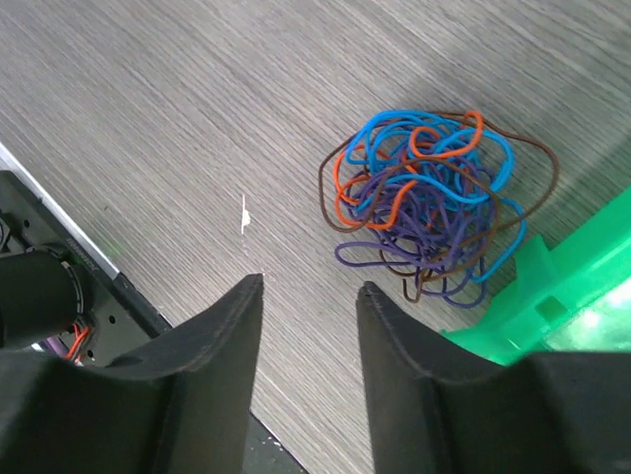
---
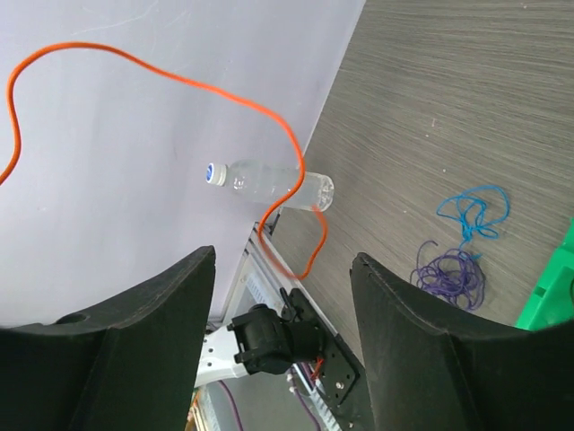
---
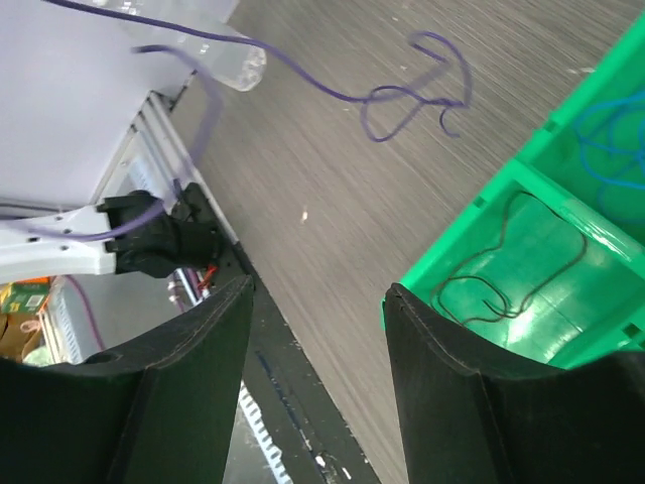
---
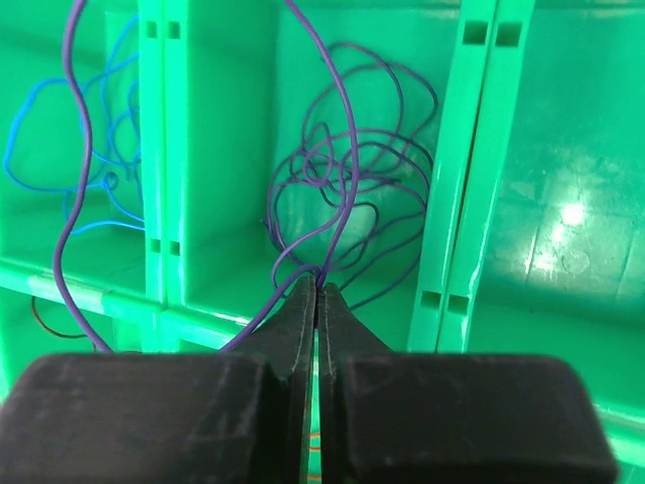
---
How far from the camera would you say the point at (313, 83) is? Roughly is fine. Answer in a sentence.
The camera is separated from the point at (313, 83) by 9 in.
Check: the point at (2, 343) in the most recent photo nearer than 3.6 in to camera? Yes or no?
no
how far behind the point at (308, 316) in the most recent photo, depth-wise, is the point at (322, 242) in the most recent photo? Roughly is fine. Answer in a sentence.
Relative to the point at (308, 316) in the most recent photo, the point at (322, 242) in the most recent photo is further back by 5 in.
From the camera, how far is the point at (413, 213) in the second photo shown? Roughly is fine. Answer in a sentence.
The range from the camera to the point at (413, 213) in the second photo shown is 18 in.
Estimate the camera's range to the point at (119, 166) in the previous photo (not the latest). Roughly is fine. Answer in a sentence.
Measured from the camera, the point at (119, 166) in the previous photo (not the latest) is 28 in away.
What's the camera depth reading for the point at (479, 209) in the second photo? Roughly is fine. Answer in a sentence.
The camera's distance to the point at (479, 209) in the second photo comes out to 15 in.
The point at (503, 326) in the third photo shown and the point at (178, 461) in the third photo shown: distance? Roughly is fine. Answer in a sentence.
The real-world distance between the point at (503, 326) in the third photo shown and the point at (178, 461) in the third photo shown is approximately 12 in.
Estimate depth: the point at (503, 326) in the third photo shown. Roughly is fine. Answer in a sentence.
The scene depth at the point at (503, 326) in the third photo shown is 13 in.
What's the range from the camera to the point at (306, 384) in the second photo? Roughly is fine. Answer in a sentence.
Seen from the camera, the point at (306, 384) in the second photo lies at a depth of 23 in.
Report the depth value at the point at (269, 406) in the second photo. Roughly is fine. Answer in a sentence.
The point at (269, 406) in the second photo appears at a camera distance of 26 in.
